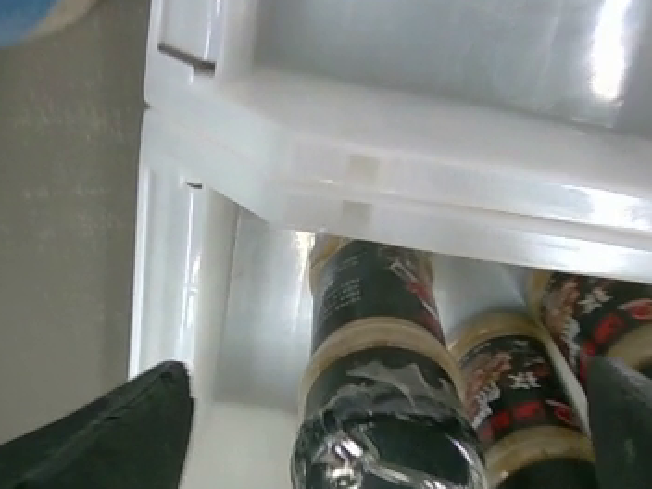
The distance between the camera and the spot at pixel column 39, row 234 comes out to 9.6in.
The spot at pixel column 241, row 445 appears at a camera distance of 9.6in.
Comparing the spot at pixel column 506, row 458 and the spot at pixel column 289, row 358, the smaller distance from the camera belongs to the spot at pixel column 506, row 458.
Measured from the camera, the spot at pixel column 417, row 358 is 6.4in away.
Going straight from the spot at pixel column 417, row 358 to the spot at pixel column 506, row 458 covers 1.8in.
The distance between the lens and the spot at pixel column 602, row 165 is 6.8in.
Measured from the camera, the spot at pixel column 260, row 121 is 6.3in away.
